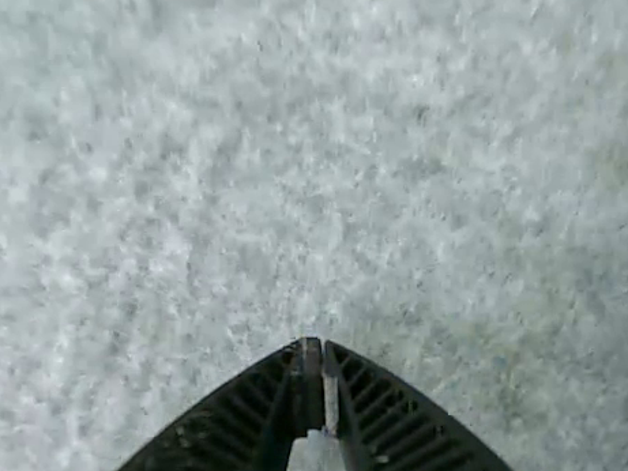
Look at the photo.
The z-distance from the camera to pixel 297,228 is 142 mm.
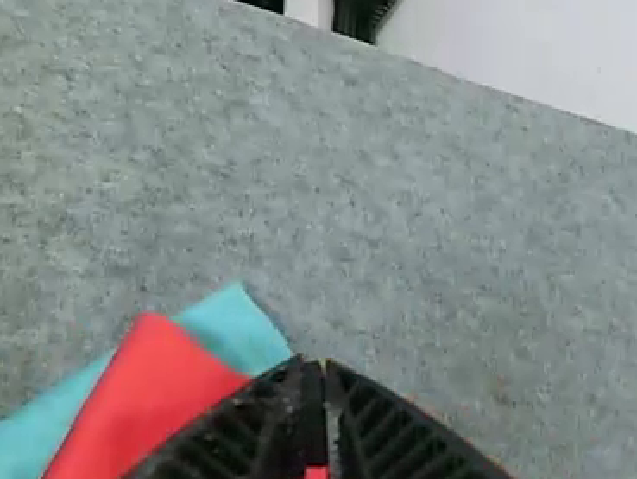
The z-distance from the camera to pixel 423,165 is 431 mm.
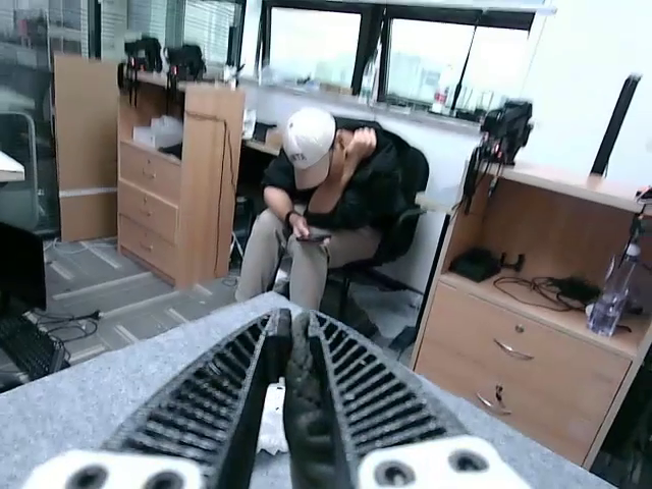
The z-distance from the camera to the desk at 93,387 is 585 mm.
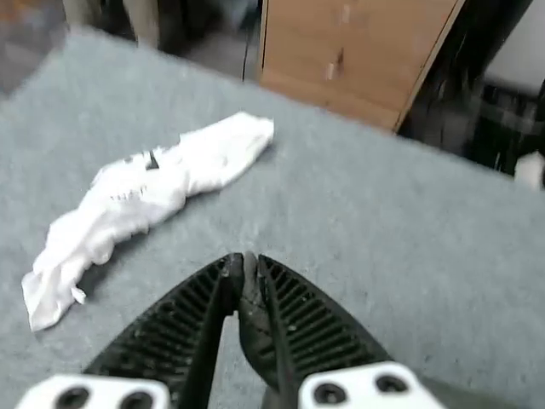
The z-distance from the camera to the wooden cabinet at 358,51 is 1050 mm.
